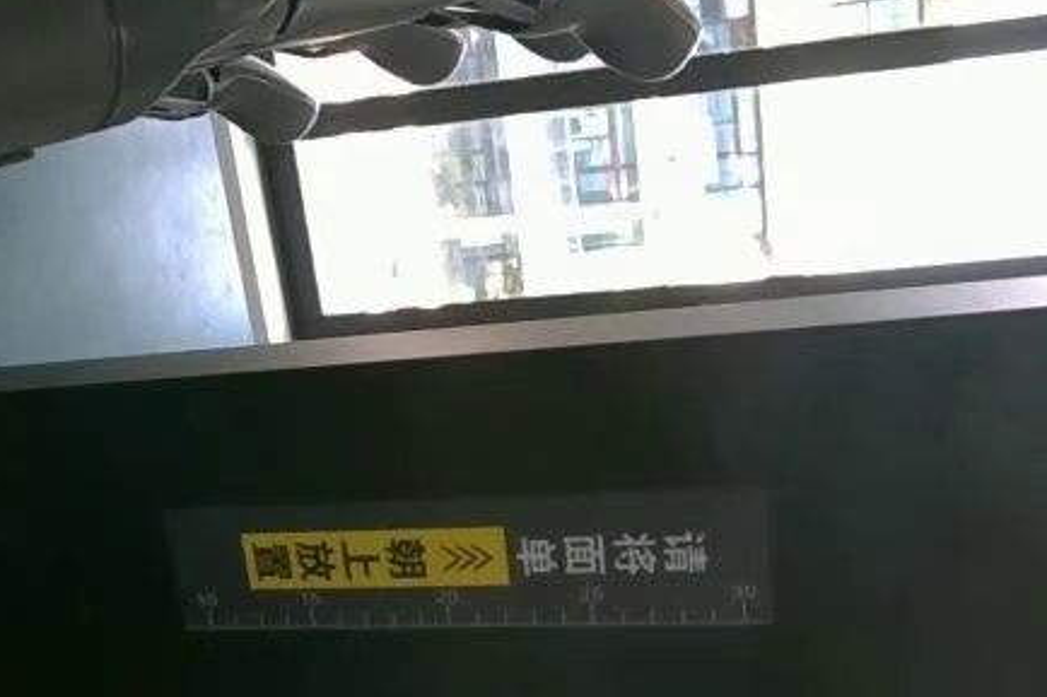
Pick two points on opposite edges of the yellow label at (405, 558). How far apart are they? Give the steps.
Physical size ≈ 9.3 cm
Opposite edges: (245, 563), (508, 556)
Size in the image = √((508 − 245)² + (563 − 556)²) = 263 px
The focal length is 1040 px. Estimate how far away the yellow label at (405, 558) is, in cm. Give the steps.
Distance from the camera = focal length × physical size ÷ size in the image = 1040 × 9.3 ÷ 263 = 36.8 cm
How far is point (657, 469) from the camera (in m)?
0.33
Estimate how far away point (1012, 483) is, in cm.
31.6
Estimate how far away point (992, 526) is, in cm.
31.9
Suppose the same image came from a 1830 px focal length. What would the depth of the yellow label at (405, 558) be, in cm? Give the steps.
Distance from the camera = focal length × physical size ÷ size in the image = 1830 × 9.3 ÷ 263 = 64.7 cm
